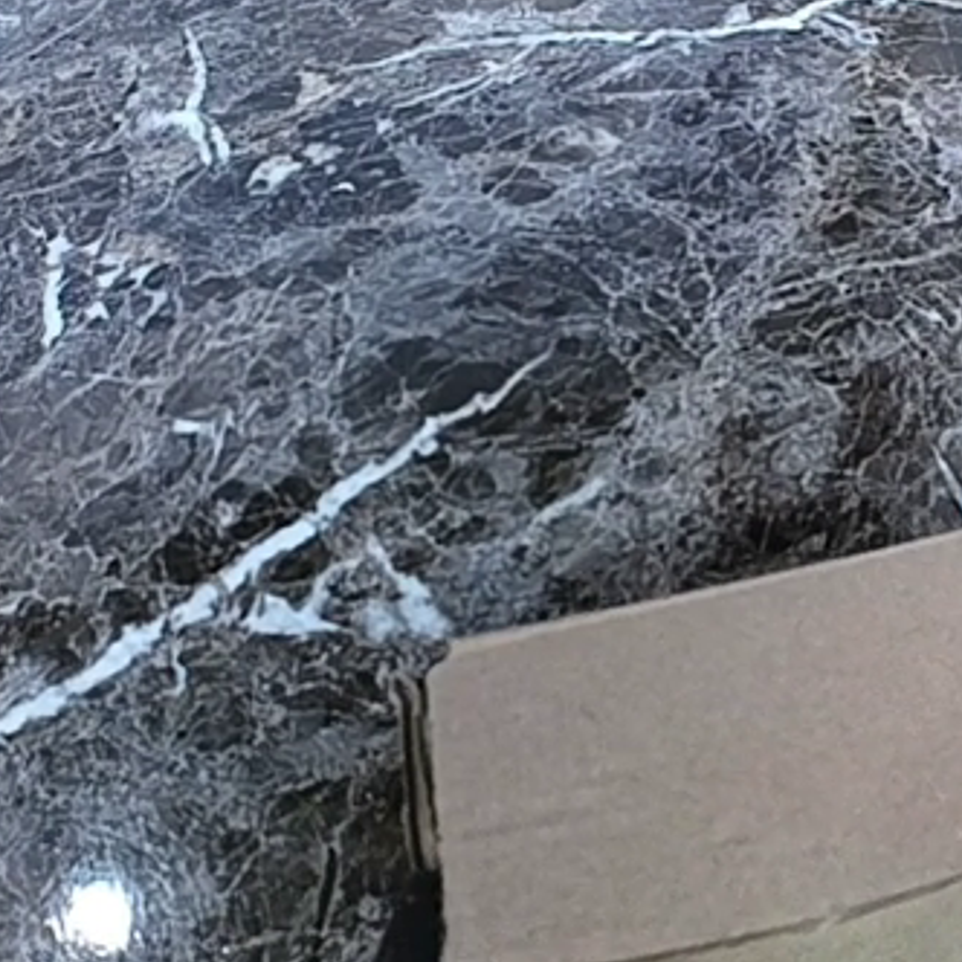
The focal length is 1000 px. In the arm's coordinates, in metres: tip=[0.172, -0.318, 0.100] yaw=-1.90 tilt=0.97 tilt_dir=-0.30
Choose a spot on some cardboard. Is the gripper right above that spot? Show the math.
Cardboard: pixel (824, 798)
Spot straight below the gripper: (492, 914)
Error right in the picture ≈ 0.033 m
Error up in the picture ≈ 0.007 m
Picture right, in the arm's axes = (cos(yaw), sin(yaw)) = (cos(-1.90), sin(-1.90)) = (-0.323, -0.946)
Picture up, in the arm's axes = (-sin(yaw), cos(yaw)) = (0.946, -0.323)
Move = error right × picture right + error up × picture up = 0.033 × (-0.323, -0.946) + 0.007 × (0.946, -0.323) = (-0.004, -0.033) m
New position = tip + move = (0.172, -0.318) + (-0.004, -0.033) = (0.168, -0.351) m
Distance to move = √((-0.004)² + (-0.033)²) = 0.033 m
Lined up (within 0.02 m)? 0.033 ≥ 0.02, so no
